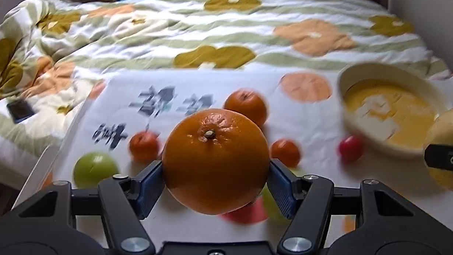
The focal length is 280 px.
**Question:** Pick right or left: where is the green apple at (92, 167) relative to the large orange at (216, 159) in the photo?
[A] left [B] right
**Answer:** A

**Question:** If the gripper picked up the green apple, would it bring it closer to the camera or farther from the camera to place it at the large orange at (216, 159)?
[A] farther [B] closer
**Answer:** B

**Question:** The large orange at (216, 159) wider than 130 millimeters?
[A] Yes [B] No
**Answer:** B

